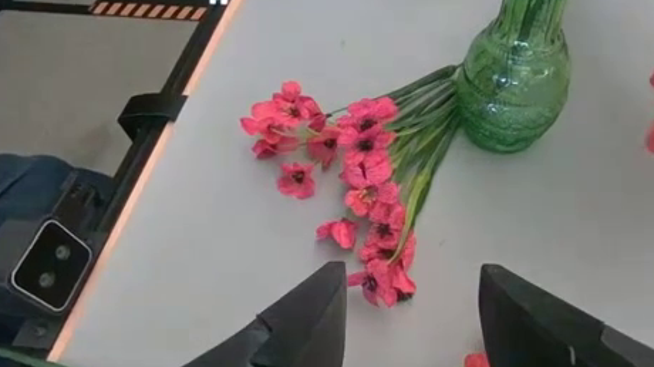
### Going 100 mm along the direction the fingers point: short of the green vase near 521,63 still?
a: Yes b: No
a

### Going 350 mm along the direction the fingers point: short of the pink-red sprig near 358,185 still?
a: Yes b: No
b

### What vertical jog, in the gripper's own frame, puts the fingertips in line with the green vase near 521,63?
a: down: 35 mm b: up: 35 mm
b

### Is the pink-red sprig near 358,185 right of the gripper or left of it?
a: left b: right
a

### Where is the green vase near 521,63 left-right relative to the gripper fingers, and how far?
a: left: 80 mm b: right: 80 mm
b

